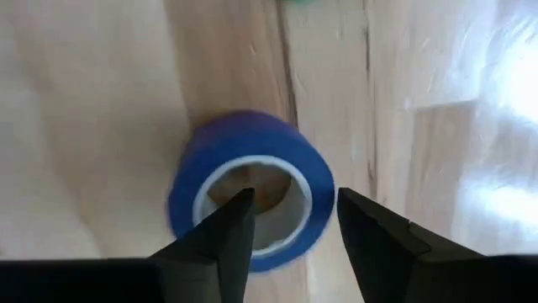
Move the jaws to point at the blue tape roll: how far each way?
Left by 19mm, up by 31mm.
